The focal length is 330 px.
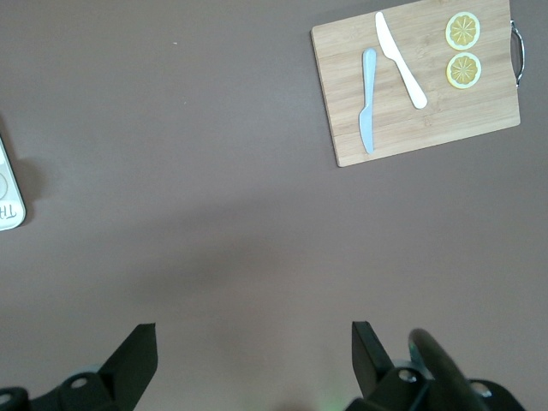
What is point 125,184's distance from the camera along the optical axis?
1.962 feet

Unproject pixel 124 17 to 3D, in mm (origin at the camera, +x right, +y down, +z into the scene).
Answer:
(-253, -317, 549)

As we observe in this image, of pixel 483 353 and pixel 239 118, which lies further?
pixel 483 353

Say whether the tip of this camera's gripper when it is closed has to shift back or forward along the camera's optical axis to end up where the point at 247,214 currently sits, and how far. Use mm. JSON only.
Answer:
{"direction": "forward", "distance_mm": 449}

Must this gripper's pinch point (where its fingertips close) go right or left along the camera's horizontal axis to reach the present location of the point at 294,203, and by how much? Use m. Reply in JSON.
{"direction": "right", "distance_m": 0.044}

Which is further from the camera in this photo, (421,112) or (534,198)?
(534,198)

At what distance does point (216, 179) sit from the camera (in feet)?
1.969

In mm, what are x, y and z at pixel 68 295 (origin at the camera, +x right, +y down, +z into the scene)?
(-400, 172, 634)

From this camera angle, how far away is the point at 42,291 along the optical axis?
631 mm

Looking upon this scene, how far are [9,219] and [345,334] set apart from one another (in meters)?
0.668

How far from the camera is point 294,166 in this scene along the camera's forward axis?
23.58 inches

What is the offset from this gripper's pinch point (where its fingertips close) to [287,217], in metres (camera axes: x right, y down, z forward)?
(0.032, -0.039, 0.452)

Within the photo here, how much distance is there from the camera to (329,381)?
0.677 m

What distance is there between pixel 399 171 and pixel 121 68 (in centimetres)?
52.2

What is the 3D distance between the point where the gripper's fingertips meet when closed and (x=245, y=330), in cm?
52.6

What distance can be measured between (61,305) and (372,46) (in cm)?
74.6

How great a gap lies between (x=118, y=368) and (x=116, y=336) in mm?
628

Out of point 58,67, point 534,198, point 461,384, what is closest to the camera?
point 461,384

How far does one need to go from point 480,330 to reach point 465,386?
0.705m

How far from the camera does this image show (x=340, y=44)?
556 mm

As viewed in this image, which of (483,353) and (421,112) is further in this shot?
(483,353)

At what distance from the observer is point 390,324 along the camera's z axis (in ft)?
2.157

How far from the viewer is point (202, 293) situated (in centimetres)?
63.8

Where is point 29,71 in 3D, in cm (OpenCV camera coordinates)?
(-42.0, -23.1, 56.0)

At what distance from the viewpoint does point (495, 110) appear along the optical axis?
0.582m

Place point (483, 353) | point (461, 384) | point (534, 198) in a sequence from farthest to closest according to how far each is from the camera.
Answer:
1. point (483, 353)
2. point (534, 198)
3. point (461, 384)

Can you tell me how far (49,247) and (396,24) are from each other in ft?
2.419
